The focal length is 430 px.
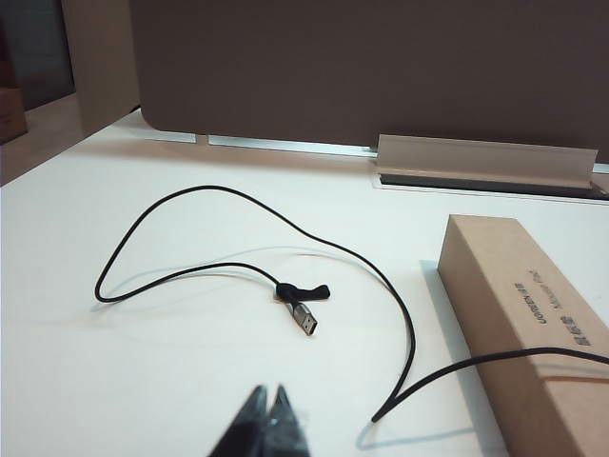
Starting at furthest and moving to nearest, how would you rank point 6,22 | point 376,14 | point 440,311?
point 6,22 → point 376,14 → point 440,311

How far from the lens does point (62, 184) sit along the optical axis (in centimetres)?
60.5

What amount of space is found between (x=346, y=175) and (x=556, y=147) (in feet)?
1.203

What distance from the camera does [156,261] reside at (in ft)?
1.457

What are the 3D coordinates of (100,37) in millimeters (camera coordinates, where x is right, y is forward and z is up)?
(-838, 1714, 759)

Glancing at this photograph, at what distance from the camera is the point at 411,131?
77.6 centimetres

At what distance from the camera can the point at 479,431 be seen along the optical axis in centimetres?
28.6

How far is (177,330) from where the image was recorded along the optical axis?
35.4 centimetres

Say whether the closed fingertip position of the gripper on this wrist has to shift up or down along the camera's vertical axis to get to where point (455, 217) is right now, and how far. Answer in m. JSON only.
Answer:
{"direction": "up", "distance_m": 0.050}

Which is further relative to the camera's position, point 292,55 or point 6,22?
point 6,22

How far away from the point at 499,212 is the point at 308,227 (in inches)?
11.20

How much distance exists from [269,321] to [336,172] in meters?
0.401

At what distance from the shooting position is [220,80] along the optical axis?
0.754 m

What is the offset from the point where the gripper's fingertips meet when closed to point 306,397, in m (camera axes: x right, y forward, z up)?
(0.005, 0.207, -0.079)

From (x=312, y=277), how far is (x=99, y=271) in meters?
0.208

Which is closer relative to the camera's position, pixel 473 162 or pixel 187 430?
pixel 187 430

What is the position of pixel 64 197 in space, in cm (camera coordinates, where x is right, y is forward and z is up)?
(-32.4, 56.7, 4.2)

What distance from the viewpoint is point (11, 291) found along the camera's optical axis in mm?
386

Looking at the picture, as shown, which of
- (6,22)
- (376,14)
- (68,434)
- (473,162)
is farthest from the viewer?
(6,22)

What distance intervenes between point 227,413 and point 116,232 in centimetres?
29.1

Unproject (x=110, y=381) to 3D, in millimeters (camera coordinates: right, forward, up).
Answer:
(-141, 304, -106)

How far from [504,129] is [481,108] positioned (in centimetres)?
5.9

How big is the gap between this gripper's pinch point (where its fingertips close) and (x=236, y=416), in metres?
0.211

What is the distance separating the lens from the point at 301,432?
276 millimetres

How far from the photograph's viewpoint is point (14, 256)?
436 millimetres

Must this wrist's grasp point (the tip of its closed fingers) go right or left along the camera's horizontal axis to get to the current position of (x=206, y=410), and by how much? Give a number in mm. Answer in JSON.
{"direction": "left", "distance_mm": 61}
